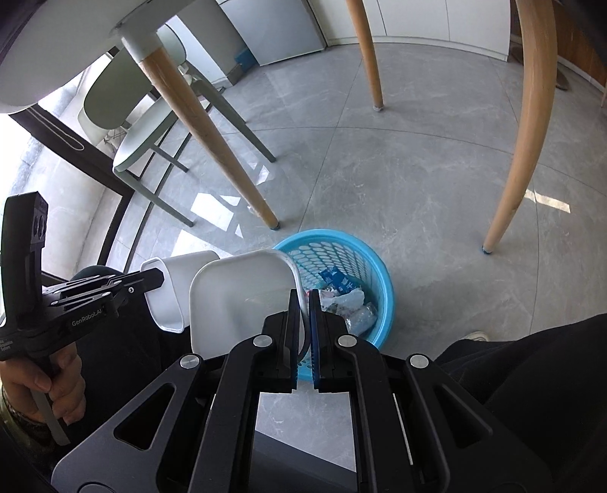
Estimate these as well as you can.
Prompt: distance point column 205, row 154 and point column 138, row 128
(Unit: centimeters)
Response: ~50.8 cm

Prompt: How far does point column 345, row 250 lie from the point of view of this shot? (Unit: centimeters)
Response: ~44.8 cm

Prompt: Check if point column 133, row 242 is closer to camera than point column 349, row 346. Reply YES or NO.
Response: NO

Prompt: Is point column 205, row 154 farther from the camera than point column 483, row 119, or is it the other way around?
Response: Point column 205, row 154

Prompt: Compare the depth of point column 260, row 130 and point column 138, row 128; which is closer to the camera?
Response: Point column 138, row 128

